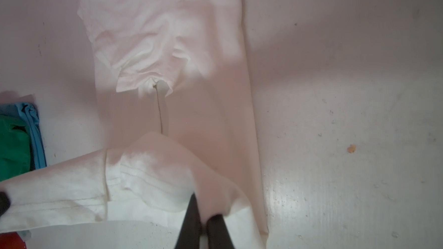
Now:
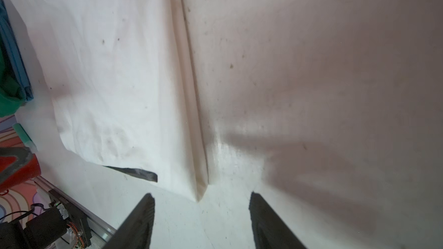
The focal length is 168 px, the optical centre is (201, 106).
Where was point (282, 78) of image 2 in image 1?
out of view
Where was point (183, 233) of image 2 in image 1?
out of view
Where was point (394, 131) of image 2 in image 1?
out of view
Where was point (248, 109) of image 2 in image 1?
out of view
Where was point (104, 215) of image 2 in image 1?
out of view
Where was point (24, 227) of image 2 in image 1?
out of view
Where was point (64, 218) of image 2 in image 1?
out of view
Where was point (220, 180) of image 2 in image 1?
out of view
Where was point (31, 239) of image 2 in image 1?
out of view
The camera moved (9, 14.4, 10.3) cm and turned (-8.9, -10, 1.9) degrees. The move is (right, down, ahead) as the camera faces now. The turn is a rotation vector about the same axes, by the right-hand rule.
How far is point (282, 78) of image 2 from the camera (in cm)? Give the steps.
Match in image 1: out of view, so can't triangulate
Depth by eye ≈ 8.6 cm
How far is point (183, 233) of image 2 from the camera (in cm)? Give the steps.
Match in image 1: out of view, so can't triangulate
Depth by eye ≈ 16.8 cm
